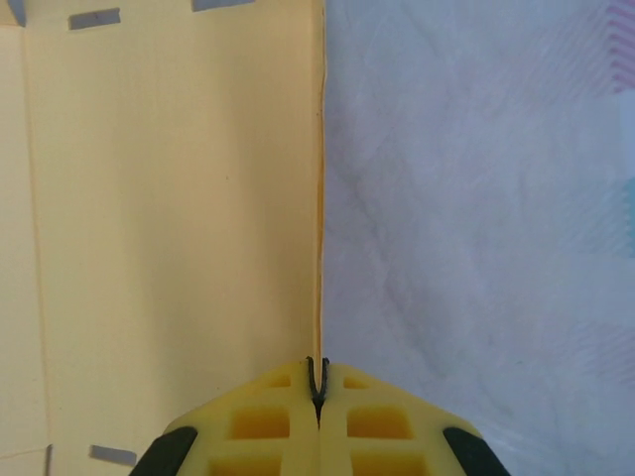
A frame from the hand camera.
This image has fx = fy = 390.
**Question:** Is pixel [623, 331] or pixel [222, 83] the nearer one?
**Answer:** pixel [222, 83]

**Question:** What is the distance between pixel [500, 184] and pixel [623, 331], measured point to point? (Unit: centimeters) Just the number.
**Answer:** 27.1

**Question:** Is the gap between the camera and pixel [624, 214] smaller than 67 cm? Reply YES or NO.
**Answer:** YES

**Question:** Depth to pixel [464, 123], please. (Unit: centimeters) Just the number.
**Answer:** 26.6

**Question:** Which is closer to where the photo was taken from, pixel [616, 91] or pixel [390, 30]?
**Answer:** pixel [390, 30]

